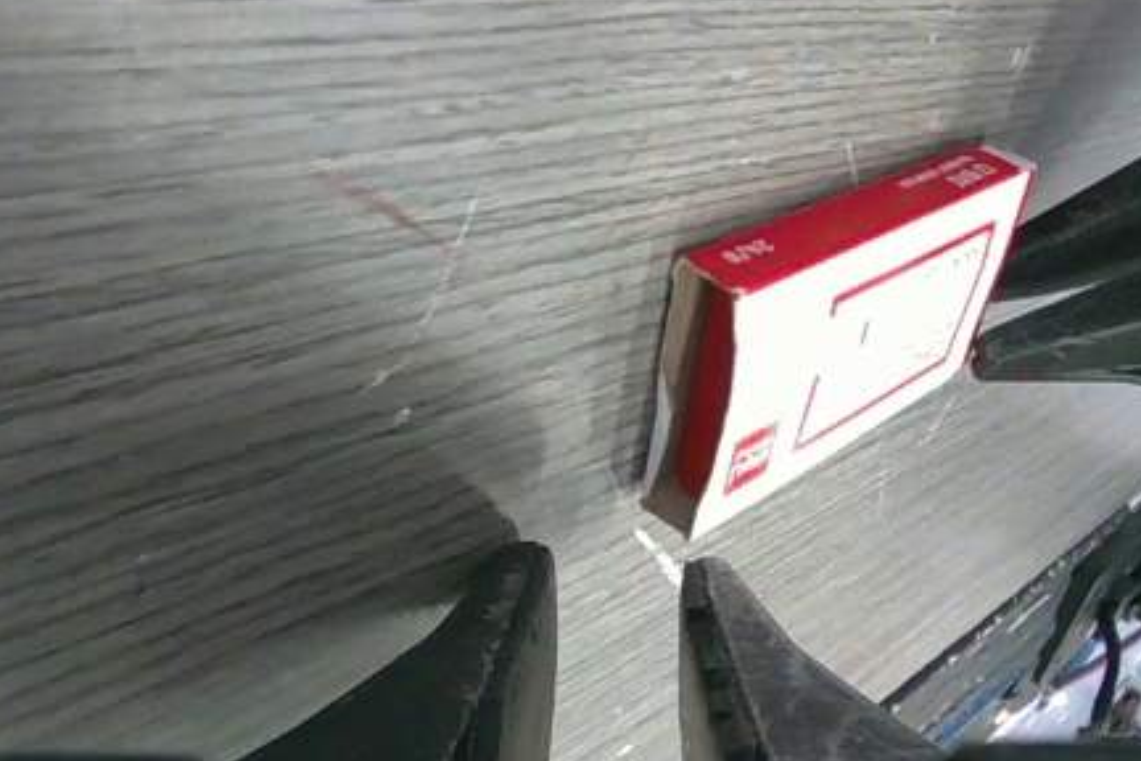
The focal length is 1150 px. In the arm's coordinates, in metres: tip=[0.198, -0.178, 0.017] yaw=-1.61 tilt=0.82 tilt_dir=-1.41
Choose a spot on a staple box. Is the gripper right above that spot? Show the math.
Staple box: at (825, 315)
Where the gripper would land: (562, 539)
Error right in the image: about 0.036 m
Error up in the image: about 0.025 m
Image right, in the arm's axes = (cos(yaw), sin(yaw)) = (cos(-1.61), sin(-1.61)) = (-0.039, -0.999)
Image up, in the arm's axes = (-sin(yaw), cos(yaw)) = (0.999, -0.039)
Move = error right * image right + error up * image up = 0.036 * (-0.039, -0.999) + 0.025 * (0.999, -0.039) = (0.024, -0.037) m
New position = tip + move = (0.198, -0.178) + (0.024, -0.037) = (0.222, -0.215) m
Length of the move = sqrt(0.024^2 + (-0.037)^2) = 0.044 m
Lined up (within 0.02 m)? 0.044 >= 0.02, so no
